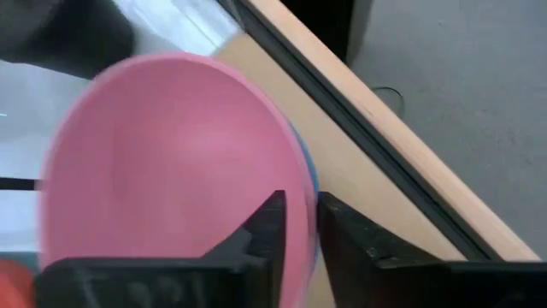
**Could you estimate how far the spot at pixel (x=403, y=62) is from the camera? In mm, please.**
1082 mm

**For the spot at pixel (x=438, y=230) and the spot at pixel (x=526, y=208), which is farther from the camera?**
The spot at pixel (x=526, y=208)

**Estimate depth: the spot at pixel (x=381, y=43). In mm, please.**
1111 mm

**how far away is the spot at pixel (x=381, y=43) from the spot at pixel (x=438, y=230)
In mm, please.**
1091 mm

